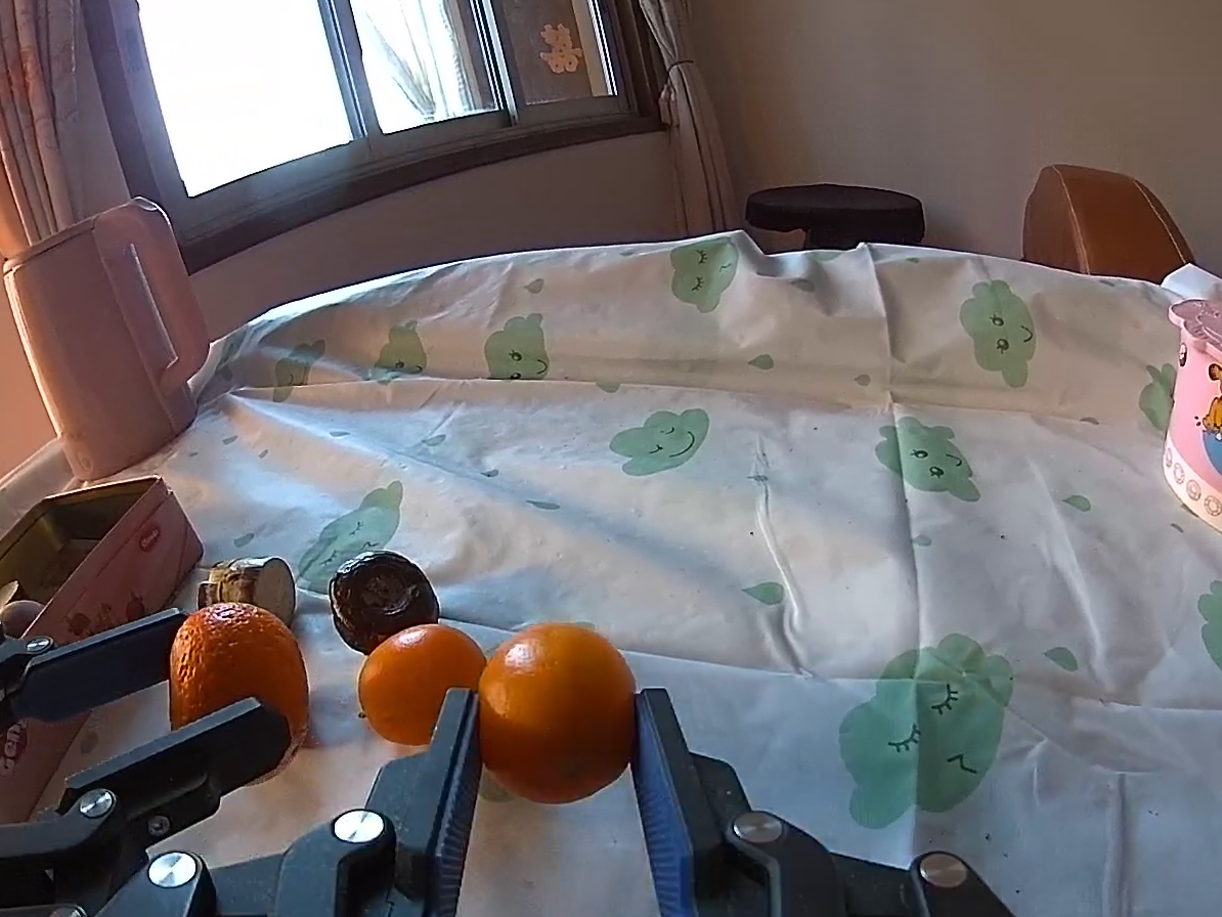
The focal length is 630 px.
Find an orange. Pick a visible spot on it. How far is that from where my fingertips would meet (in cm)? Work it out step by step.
Where the fingertips would meet: pixel (555, 716), depth ≈ 12.9 cm
Orange: pixel (557, 690), depth ≈ 11.0 cm
Forward = object depth − fingertip depth = 11.0 − 12.9 = -1.9 cm
Right of the fingertips ≈ 0.0 cm
Down from the fingertips ≈ -1.0 cm
Total distance = √(forward² + right² + down²) = √((-1.9)² + 0.0² + (-1.0)²) = 2.1 cm
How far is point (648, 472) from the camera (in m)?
0.270
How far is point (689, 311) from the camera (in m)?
0.334
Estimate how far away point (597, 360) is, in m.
0.354
